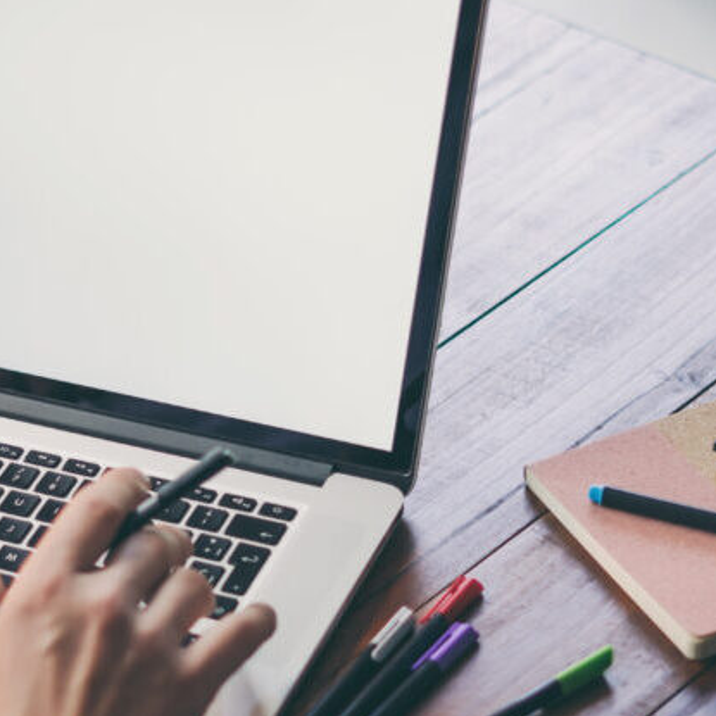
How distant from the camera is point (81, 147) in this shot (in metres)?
0.81

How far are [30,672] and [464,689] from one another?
0.23 meters

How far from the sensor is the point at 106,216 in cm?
82

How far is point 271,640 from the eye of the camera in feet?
2.37

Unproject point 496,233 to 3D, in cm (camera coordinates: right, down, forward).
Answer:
(11, -10, 106)

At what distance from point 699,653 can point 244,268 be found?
341 mm

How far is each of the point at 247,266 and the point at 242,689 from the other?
247 millimetres

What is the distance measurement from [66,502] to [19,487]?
1.4 inches

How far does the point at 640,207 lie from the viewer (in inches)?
41.8

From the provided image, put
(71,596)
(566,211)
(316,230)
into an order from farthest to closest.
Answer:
(566,211) → (316,230) → (71,596)

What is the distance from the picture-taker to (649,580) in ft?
2.44

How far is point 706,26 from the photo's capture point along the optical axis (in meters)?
2.78

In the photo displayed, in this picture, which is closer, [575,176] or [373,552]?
[373,552]

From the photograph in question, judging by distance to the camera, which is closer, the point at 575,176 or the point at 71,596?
the point at 71,596

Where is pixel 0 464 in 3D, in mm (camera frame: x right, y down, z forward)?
(-220, 66, 822)

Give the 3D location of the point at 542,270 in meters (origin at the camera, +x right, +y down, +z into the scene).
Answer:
(0.14, -0.07, 1.02)

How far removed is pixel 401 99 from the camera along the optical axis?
2.40 feet

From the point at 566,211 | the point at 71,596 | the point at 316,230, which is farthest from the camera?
the point at 566,211

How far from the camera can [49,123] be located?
0.82 meters

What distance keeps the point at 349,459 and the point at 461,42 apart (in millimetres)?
253

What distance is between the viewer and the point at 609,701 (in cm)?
71

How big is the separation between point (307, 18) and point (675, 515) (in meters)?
0.36

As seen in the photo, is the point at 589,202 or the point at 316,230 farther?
the point at 589,202
